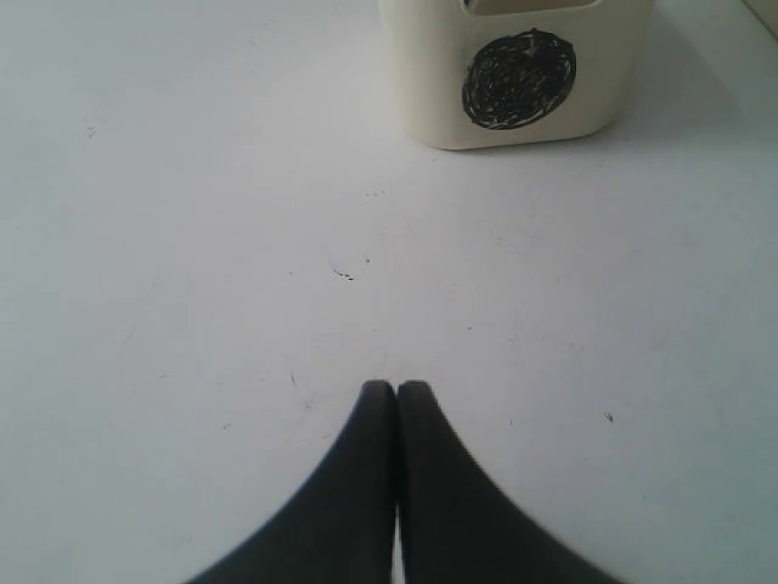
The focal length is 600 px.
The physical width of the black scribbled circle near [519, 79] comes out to 66 mm.
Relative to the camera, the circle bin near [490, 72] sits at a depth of 347 mm.
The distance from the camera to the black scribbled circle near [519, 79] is 351 mm.
